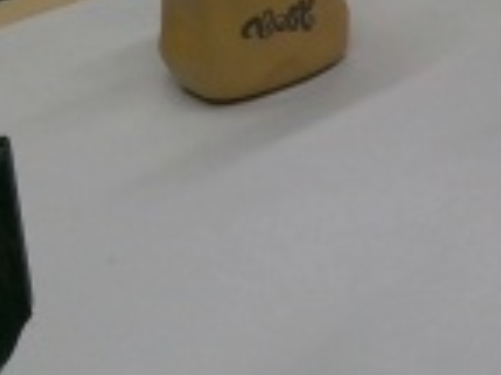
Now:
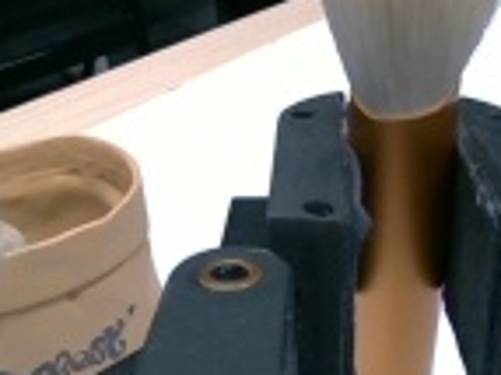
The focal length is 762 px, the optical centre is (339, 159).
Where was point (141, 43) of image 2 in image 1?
out of view
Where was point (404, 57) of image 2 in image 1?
out of view
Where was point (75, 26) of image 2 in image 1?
out of view
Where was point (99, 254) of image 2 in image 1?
out of view
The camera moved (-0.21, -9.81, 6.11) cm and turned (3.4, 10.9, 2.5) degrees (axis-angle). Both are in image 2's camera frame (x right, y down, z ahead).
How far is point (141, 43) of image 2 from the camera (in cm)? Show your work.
Match in image 1: out of view, so can't triangulate
Estimated depth ≈ 125.7 cm
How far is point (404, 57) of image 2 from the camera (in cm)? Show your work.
Match in image 1: out of view, so can't triangulate
Estimated depth ≈ 8.6 cm
